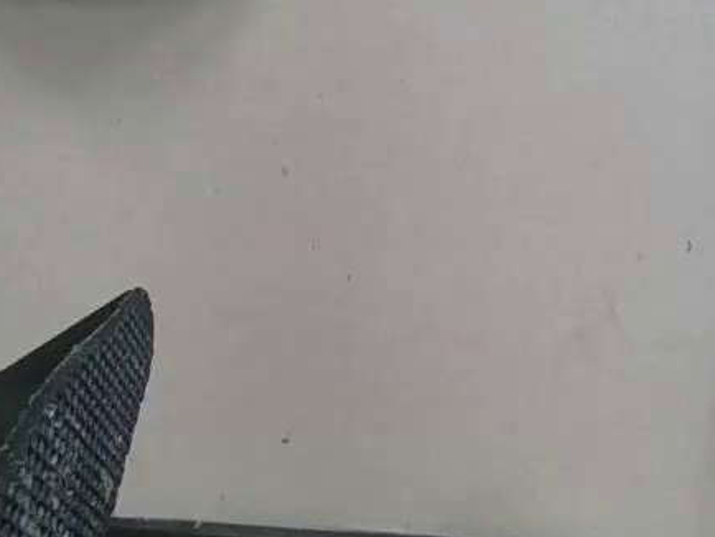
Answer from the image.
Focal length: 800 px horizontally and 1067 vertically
Prompt: Are the camera and the surface at (513, 50) more than 9 in apart? (yes/no)
Response: yes

Prompt: What's the depth of the surface at (453, 284) in this frame? No need to be exact. Tell me briefly.
Response: Maybe 21 in.

Prompt: How far does the surface at (289, 91) lie from the point of view of this shot? No need to be exact. Answer in a sentence.
Response: Its depth is about 20 in.

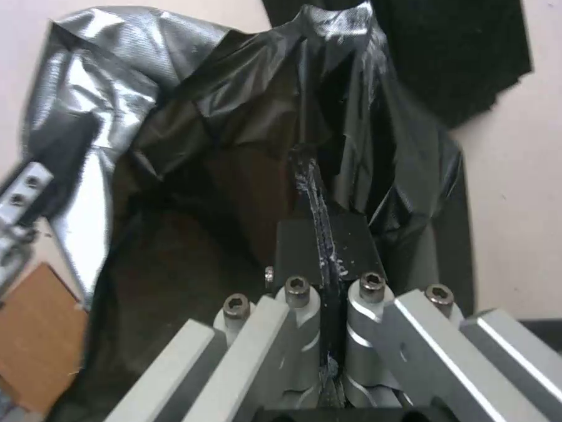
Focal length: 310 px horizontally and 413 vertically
Prompt: Are the camera and the surface at (429, 97) more than 10 in apart? (yes/no)
Response: yes

Prompt: What's the depth of the surface at (42, 206) in this frame? No need to be exact. Tell me briefly.
Response: Maybe 6 in.

Prompt: How far does the surface at (48, 138) lie from the point of view of this shot? No need to be exact. Answer in a sentence.
Response: Its depth is about 7 in.

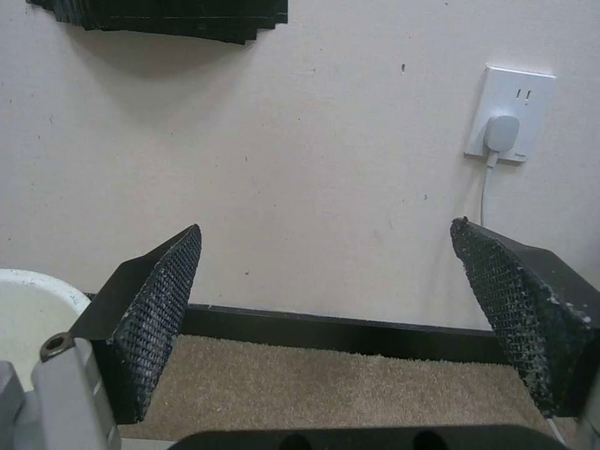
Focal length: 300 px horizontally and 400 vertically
Prompt: Are the camera and the surface at (406, 30) more than 20 in apart? (yes/no)
Response: no

Prompt: What's the depth of the surface at (63, 163) in this frame? No need to be exact. Tell me briefly.
Response: Maybe 18 in.

Prompt: How far does the surface at (150, 92) lie from the point of view of this shot? No need to be exact. Answer in a sentence.
Response: Its depth is about 16 in.

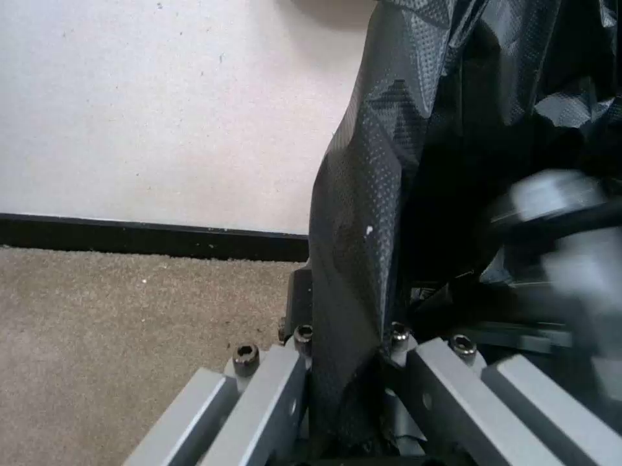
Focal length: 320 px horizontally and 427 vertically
Prompt: Are the camera and the surface at (224, 81) more than 10 in apart? (yes/no)
Response: yes

Prompt: What's the depth of the surface at (184, 85) in this frame? No need to be exact. Tell me briefly.
Response: Maybe 18 in.

Prompt: How far does the surface at (131, 367) lie from the point of view of this shot? No need to be exact. Answer in a sentence.
Response: Its depth is about 18 in.

